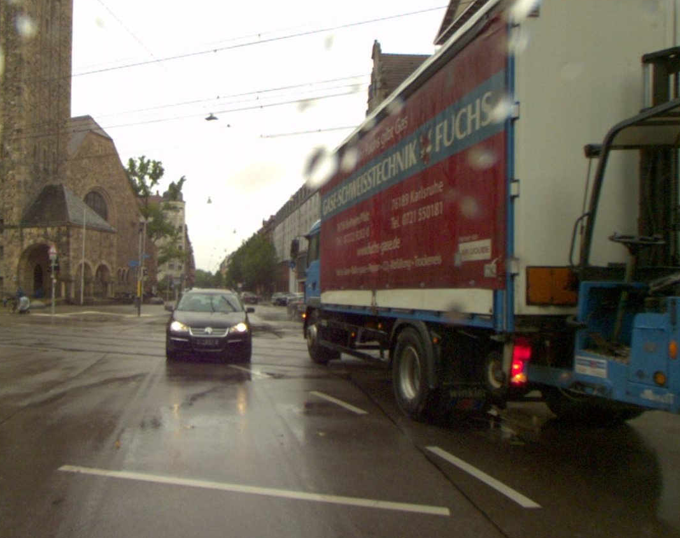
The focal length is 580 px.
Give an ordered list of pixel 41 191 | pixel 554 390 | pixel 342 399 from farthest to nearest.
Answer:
pixel 41 191
pixel 342 399
pixel 554 390

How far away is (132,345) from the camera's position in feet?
47.3

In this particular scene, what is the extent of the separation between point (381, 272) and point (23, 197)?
4663cm

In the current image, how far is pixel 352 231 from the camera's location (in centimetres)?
884

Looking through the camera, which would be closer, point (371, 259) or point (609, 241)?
point (609, 241)

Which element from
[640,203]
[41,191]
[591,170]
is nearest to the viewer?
[591,170]

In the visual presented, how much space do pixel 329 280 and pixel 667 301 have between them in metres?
5.97

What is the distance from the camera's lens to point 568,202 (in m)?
4.92

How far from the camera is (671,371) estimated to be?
389cm

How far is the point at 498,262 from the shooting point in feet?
16.4

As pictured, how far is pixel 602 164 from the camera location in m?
4.57

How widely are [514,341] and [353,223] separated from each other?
4.42 meters

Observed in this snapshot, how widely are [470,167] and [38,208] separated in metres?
48.9

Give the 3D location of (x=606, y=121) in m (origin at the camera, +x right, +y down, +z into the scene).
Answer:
(1.89, -1.09, 5.04)

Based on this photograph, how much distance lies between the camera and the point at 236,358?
12.6 metres

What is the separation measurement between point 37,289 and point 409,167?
48.7m

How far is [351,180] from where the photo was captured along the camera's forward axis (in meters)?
9.04

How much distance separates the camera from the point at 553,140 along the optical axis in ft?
16.1

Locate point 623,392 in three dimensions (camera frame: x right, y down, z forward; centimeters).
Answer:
(170, 79, 420)

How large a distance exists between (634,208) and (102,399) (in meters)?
6.56

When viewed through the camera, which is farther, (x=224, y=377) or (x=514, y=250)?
(x=224, y=377)

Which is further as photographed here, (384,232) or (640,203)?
(384,232)

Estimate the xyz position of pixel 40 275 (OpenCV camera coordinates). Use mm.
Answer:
(-27434, 541, 48324)
